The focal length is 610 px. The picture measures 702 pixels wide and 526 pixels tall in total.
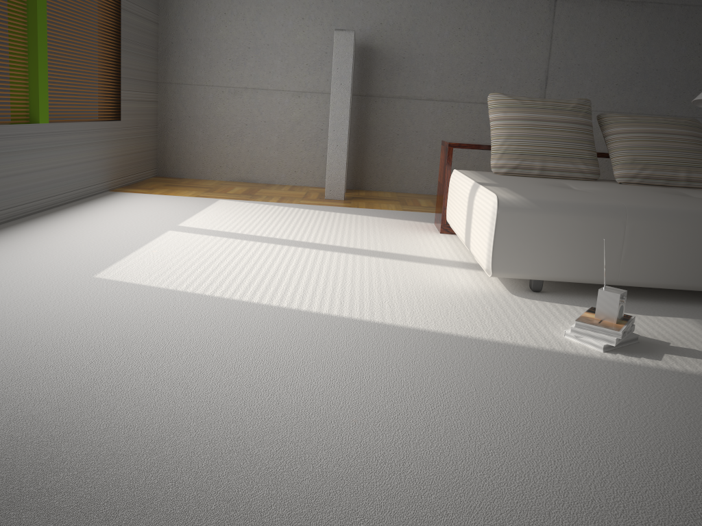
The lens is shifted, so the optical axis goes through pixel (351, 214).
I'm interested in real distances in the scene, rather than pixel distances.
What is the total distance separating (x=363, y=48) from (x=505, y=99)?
8.92ft

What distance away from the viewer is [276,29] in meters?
6.86

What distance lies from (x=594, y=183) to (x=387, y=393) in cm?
286

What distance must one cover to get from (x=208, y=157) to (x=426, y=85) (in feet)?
8.75

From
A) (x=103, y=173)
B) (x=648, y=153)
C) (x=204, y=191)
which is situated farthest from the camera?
(x=204, y=191)

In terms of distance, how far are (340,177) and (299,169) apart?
1.08 m

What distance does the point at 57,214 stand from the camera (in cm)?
453

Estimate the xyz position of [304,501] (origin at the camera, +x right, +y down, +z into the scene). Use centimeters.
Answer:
(-11, 67, 141)

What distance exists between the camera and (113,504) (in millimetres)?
1357

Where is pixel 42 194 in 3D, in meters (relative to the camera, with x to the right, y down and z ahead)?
(-2.34, -0.15, 4.60)

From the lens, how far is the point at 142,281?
302cm

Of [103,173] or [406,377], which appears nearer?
[406,377]

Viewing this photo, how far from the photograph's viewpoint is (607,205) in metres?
3.15

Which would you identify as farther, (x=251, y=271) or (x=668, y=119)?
(x=668, y=119)

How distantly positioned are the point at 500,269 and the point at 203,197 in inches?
136

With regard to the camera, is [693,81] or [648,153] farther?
[693,81]

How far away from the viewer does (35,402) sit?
1.78 metres

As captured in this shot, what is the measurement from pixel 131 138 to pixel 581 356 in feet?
17.1

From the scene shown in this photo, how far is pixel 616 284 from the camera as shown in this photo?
10.5 feet

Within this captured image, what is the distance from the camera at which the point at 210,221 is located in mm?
4653

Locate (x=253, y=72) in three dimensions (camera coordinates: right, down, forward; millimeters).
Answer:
(-1119, -1624, 6944)

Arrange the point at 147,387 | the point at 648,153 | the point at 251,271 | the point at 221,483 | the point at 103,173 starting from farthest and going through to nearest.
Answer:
1. the point at 103,173
2. the point at 648,153
3. the point at 251,271
4. the point at 147,387
5. the point at 221,483

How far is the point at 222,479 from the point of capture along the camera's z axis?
147 cm
